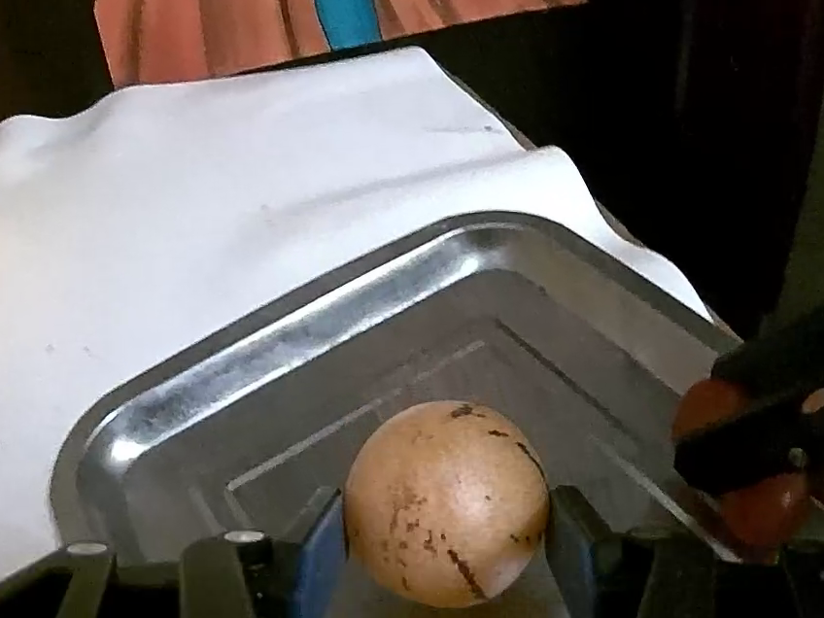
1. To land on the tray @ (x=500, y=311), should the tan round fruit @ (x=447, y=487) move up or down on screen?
up
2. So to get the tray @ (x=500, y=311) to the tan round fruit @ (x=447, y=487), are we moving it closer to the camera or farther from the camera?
closer
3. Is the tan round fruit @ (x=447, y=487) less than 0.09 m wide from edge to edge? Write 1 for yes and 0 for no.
1
